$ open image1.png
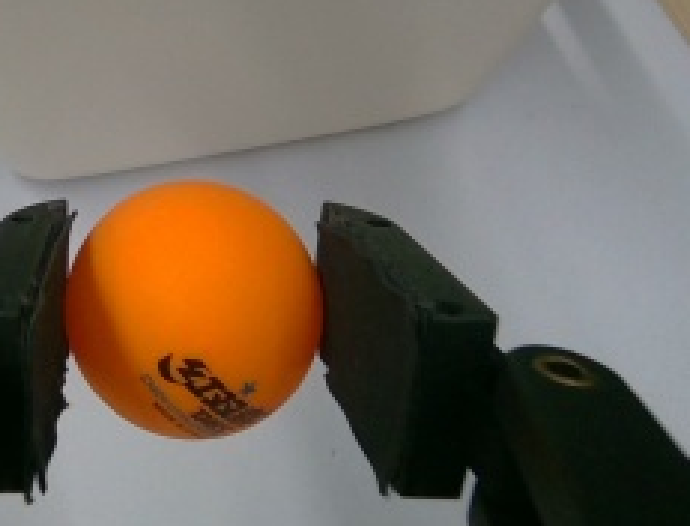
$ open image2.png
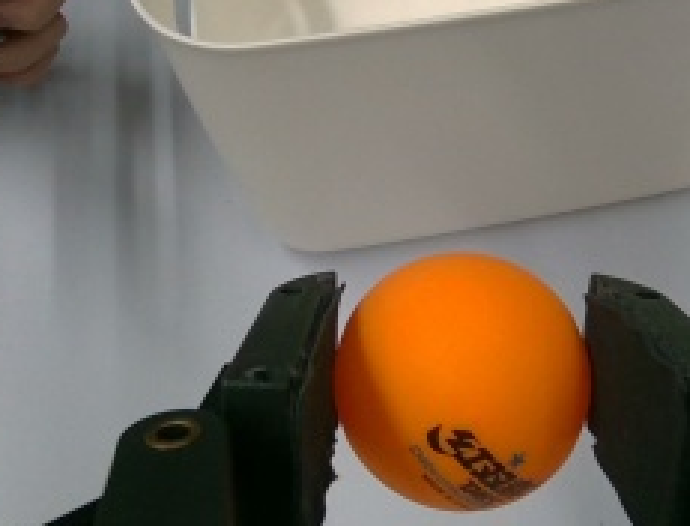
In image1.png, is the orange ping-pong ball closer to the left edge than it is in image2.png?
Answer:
Yes
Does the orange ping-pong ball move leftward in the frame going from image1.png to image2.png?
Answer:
No
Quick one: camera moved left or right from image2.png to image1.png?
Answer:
Right
